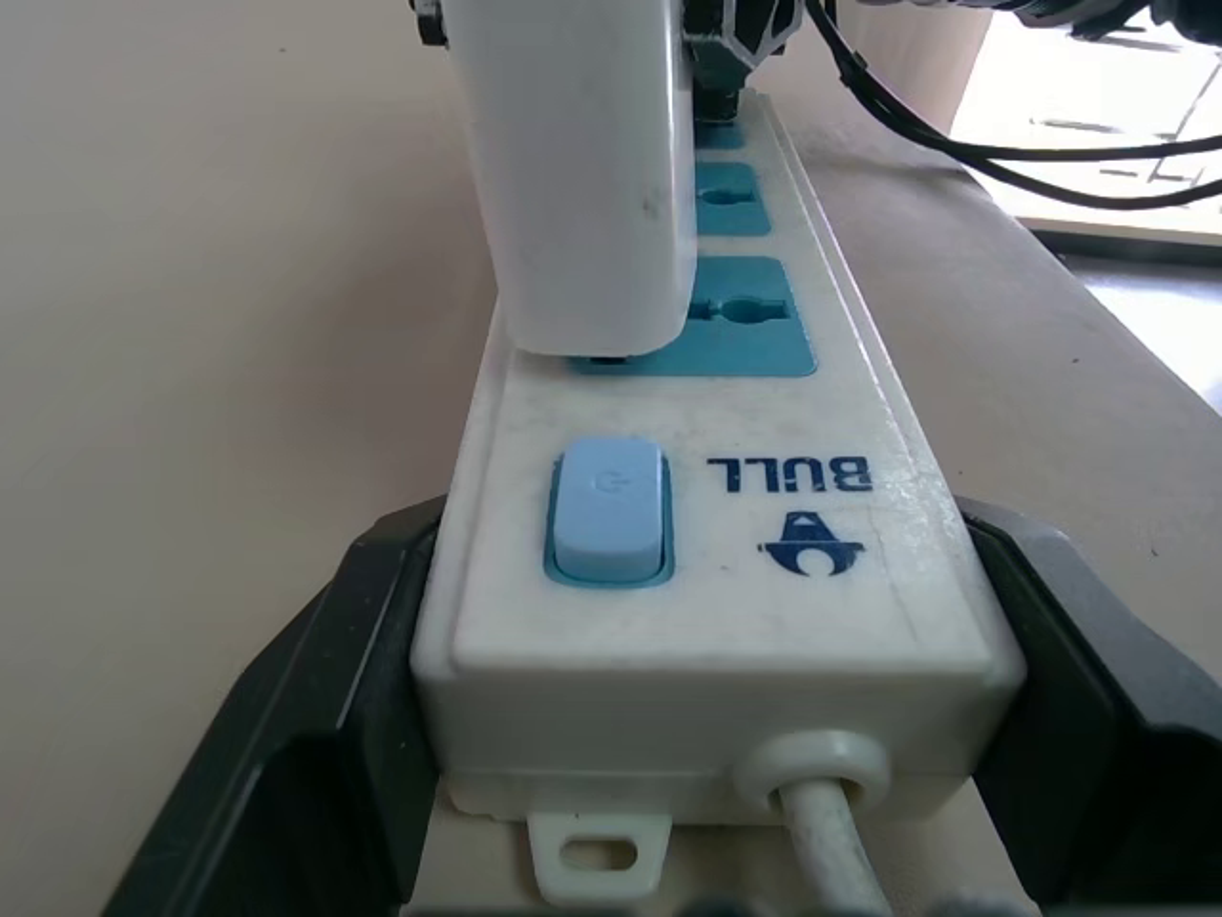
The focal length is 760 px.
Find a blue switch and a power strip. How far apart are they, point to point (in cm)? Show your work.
Blue switch: at (608, 501), depth: about 7.9 cm
Power strip: at (821, 635), depth: about 7.2 cm
Offset across the image: about 2.4 cm
Depth offset = 7.9 - 7.2 = 0.7 cm
Distance = sqrt(offset across the image^2 + depth offset^2) = sqrt(2.4^2 + 0.7^2) = 2.5 cm
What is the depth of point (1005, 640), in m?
0.071
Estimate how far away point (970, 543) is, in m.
0.080
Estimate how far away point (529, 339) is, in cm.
9.5
